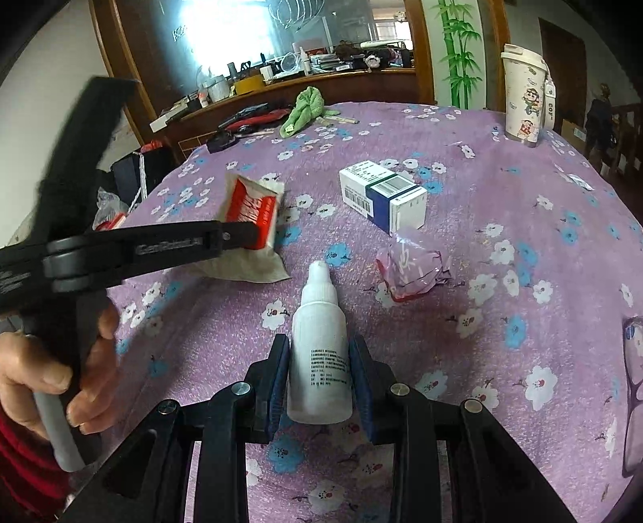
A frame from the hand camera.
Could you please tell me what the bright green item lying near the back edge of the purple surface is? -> It appears to be a crumpled green cloth.
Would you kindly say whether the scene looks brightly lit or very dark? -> Brightly lit.
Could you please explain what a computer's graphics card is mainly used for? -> A graphics card mainly processes and renders images and video for display.
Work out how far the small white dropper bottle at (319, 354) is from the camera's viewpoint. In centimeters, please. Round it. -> Around 11 cm
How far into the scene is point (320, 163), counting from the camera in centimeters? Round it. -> Around 31 cm
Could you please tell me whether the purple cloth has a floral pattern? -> Yes, it does.
